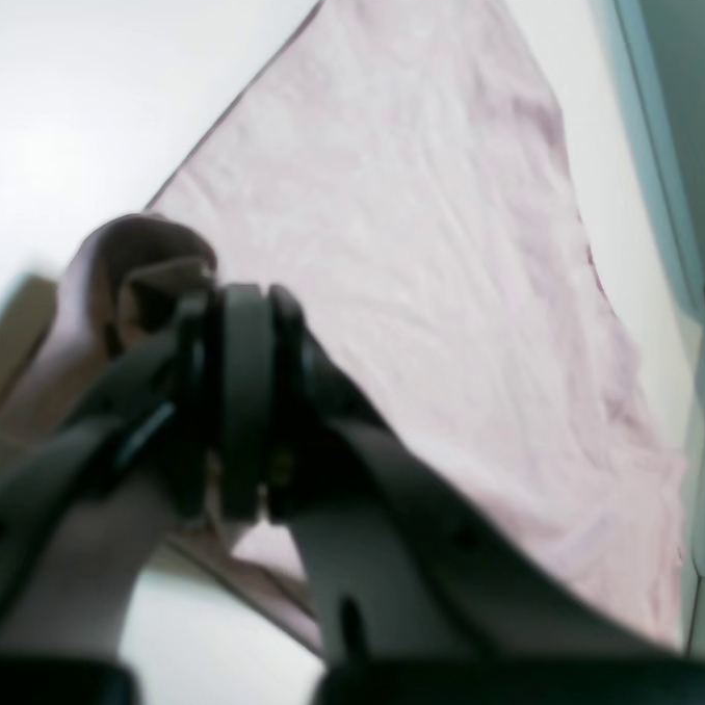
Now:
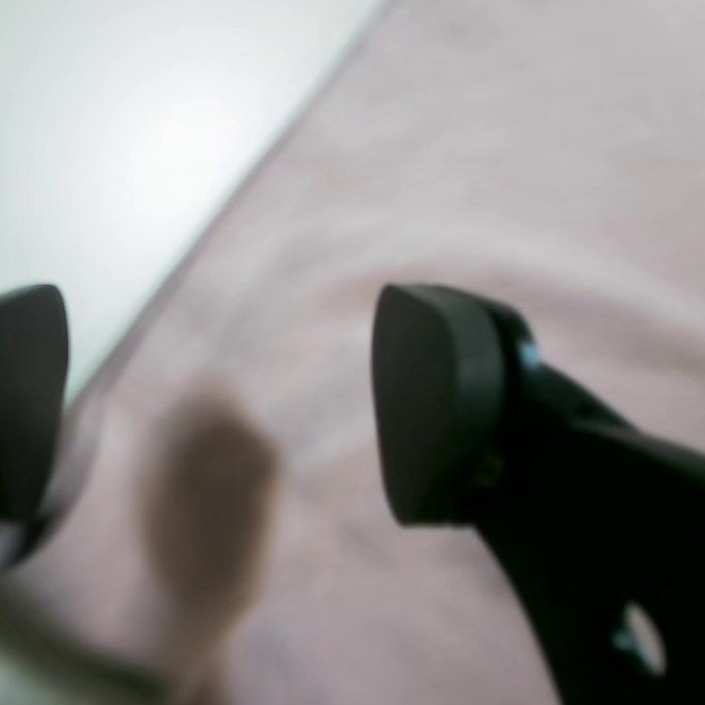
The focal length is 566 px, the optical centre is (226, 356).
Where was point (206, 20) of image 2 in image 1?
out of view
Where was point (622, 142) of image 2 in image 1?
[395, 317]
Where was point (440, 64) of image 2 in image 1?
[221, 252]
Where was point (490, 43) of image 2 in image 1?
[274, 225]
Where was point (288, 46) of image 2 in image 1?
[38, 243]
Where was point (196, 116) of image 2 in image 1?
out of view
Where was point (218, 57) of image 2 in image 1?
out of view
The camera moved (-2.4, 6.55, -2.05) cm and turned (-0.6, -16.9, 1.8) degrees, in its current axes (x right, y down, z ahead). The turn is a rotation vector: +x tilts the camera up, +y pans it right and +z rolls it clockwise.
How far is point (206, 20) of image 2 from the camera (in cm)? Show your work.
In image 1: out of view, so can't triangulate
Depth ≈ 16.3 cm
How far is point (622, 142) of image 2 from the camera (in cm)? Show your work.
In image 1: (395, 317)
Lens distortion: small
With the camera's turn undone = (395, 317) rotated by (0.6, 16.9, -1.8) degrees = (599, 296)
Shift in y = 296 − 142 = 154 px
Pixels from centre = 296 − 356 = -60 px
Depth = (focal length × move down − pixels from centre × move ahead) / shift = (566 × 6.55 − (-60) × (-2.05)) / 154 = (3707.3 − 123) / 154 = 3584.3 / 154 = 23.3 cm
